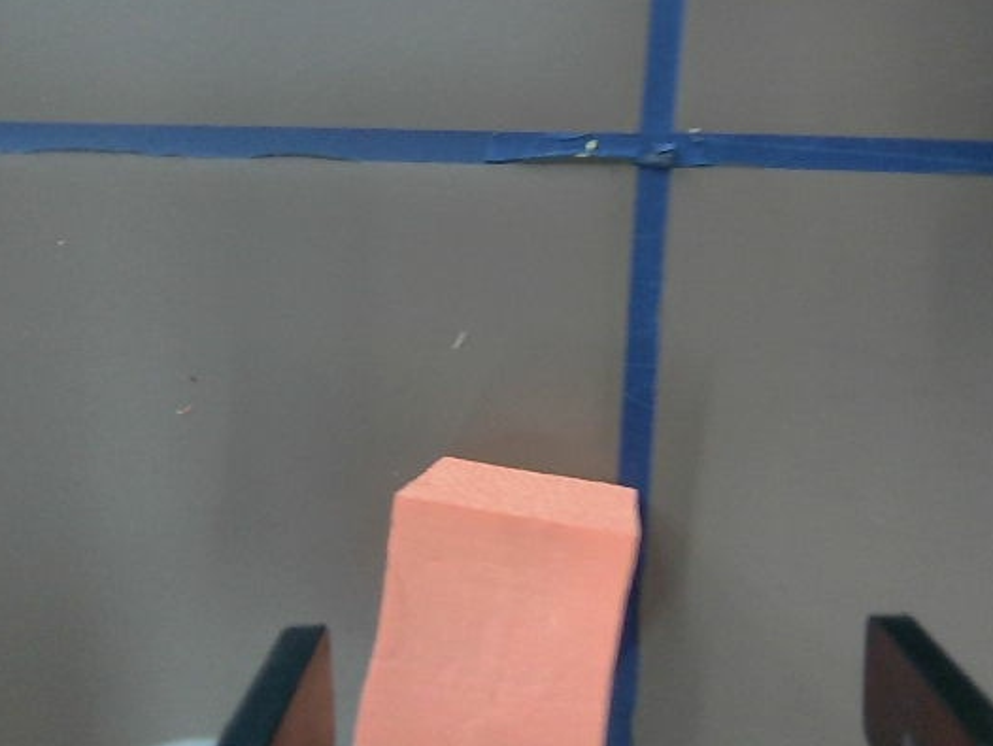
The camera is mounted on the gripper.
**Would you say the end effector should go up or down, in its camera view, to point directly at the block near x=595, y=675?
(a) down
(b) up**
a

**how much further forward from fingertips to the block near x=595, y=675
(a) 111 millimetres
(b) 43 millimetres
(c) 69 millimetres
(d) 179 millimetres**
b

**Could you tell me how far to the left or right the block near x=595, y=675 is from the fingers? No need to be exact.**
4 millimetres to the right.

